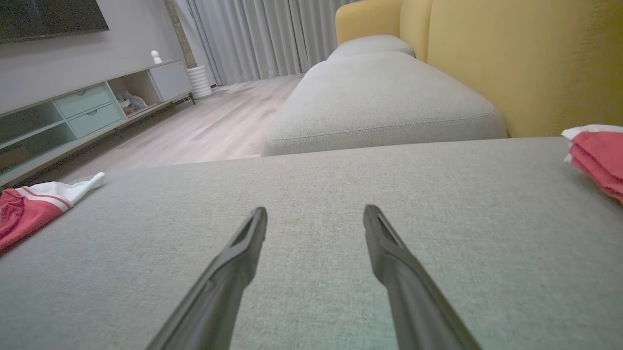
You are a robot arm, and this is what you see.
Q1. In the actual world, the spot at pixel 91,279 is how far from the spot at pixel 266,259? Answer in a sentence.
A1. The direct distance between the spot at pixel 91,279 and the spot at pixel 266,259 works out to 0.17 m.

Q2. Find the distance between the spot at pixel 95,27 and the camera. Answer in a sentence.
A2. The camera is separated from the spot at pixel 95,27 by 1.96 m.

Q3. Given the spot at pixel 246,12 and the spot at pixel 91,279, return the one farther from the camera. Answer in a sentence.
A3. Comparing the spot at pixel 246,12 with the spot at pixel 91,279, the object at greater depth is the spot at pixel 246,12.

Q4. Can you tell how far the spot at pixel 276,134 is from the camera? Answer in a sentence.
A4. The camera sees the spot at pixel 276,134 at a depth of 0.58 m.

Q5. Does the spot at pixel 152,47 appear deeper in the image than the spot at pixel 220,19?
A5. nope

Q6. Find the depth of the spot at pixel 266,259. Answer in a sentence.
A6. From where the picture was taken, the spot at pixel 266,259 is about 0.19 m away.

